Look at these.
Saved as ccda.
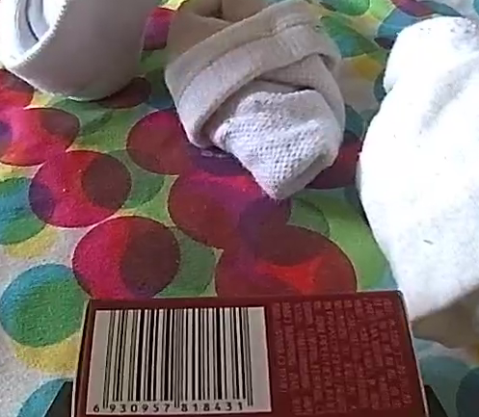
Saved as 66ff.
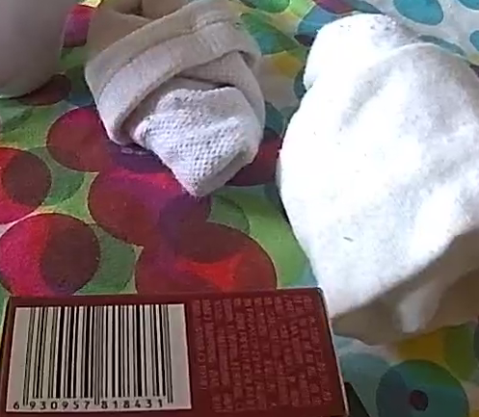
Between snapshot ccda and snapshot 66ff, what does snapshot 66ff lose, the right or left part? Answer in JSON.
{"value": "left"}
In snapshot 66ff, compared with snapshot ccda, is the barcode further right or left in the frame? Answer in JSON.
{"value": "left"}
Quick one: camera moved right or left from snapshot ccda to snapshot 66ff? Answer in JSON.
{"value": "right"}
